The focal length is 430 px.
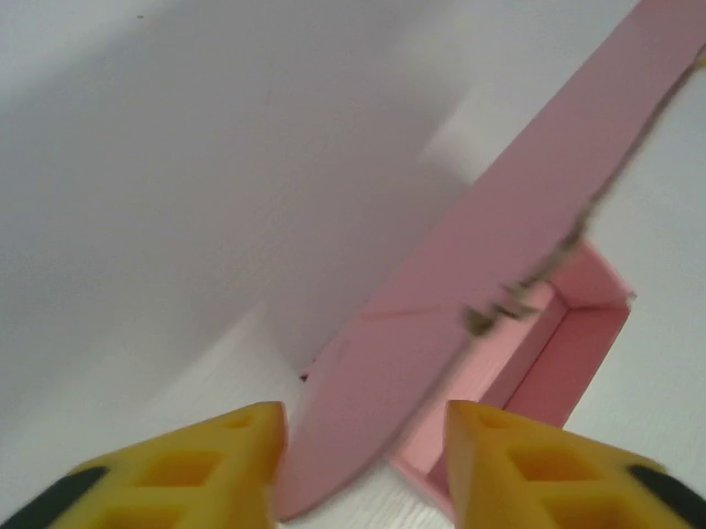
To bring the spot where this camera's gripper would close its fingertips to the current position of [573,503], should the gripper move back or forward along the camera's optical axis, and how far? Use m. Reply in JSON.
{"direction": "back", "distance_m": 0.036}

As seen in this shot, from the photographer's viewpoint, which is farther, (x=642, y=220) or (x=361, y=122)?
(x=642, y=220)

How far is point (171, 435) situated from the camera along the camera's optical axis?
74 millimetres

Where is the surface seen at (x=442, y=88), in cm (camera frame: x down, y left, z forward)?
(-11.0, -5.8, 27.0)

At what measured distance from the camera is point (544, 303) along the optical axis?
261mm

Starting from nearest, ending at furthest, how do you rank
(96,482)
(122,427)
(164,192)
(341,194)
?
(96,482) → (122,427) → (164,192) → (341,194)

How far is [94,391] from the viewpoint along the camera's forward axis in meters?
0.181

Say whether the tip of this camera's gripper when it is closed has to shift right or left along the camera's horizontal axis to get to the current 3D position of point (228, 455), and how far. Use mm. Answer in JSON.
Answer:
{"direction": "left", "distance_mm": 21}

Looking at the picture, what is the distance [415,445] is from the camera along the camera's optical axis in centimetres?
22.0

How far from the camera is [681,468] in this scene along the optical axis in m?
0.275

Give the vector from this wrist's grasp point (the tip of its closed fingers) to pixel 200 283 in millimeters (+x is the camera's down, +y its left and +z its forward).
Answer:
(-26, 72, 110)

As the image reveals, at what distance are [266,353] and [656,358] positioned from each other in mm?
258

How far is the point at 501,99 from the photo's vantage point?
0.283m

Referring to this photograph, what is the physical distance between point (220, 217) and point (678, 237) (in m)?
0.321

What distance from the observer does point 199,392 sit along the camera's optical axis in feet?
0.636

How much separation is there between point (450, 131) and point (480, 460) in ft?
0.758

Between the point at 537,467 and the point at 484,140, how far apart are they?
0.778 ft

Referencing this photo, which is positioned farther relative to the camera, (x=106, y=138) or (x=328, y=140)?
(x=328, y=140)

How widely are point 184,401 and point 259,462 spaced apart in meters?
0.133

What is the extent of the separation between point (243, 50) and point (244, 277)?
12.3 cm

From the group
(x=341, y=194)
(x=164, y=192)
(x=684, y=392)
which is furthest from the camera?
(x=684, y=392)

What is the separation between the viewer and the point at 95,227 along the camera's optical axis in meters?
0.192

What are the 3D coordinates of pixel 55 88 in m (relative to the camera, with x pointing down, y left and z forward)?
(-0.081, 0.136, 0.198)

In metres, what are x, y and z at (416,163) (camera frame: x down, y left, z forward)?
(-0.059, -0.039, 0.253)

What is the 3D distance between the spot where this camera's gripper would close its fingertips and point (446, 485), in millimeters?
154

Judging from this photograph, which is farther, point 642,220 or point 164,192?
point 642,220

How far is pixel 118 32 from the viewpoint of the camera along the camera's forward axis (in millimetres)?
212
